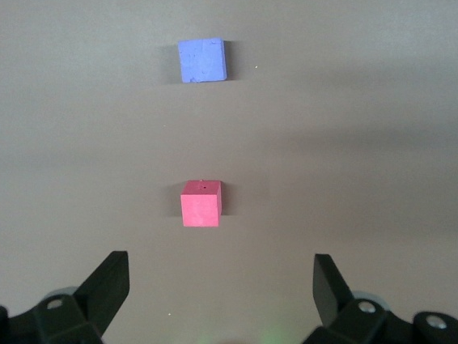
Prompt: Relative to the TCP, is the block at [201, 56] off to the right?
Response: No

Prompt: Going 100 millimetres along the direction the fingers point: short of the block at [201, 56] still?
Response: Yes

